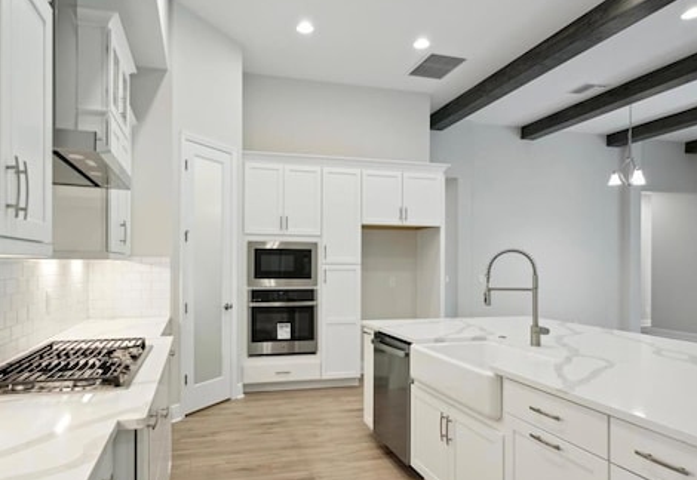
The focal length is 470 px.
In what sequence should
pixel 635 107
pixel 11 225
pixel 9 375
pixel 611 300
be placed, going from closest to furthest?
pixel 11 225 < pixel 9 375 < pixel 635 107 < pixel 611 300

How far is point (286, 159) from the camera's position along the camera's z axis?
16.0 feet

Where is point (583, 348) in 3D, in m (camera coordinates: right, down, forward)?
(1.16, 0.54, 2.33)

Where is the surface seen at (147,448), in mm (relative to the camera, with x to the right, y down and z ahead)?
(-650, 675, 1499)

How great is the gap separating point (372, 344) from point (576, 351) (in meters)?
1.42

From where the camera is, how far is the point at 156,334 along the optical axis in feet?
9.23

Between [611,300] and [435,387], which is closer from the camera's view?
[435,387]

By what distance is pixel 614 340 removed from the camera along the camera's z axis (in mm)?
2537

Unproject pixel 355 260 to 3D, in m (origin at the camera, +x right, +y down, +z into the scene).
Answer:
(0.07, 0.22, 5.09)

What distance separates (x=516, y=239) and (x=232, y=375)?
4625mm

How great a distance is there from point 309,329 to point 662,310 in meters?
7.21

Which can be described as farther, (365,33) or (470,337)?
(365,33)

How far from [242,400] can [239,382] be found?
19cm

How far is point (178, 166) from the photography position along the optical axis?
3863mm

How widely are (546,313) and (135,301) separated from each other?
232 inches

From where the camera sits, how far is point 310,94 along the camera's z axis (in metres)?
5.53

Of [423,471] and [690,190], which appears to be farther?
[690,190]

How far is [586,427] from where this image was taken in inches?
60.8

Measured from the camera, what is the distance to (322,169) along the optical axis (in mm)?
5016

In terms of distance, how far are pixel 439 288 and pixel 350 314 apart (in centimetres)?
118

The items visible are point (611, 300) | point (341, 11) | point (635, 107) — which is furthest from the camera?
point (611, 300)

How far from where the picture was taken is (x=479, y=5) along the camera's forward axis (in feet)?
13.0

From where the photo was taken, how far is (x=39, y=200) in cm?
137
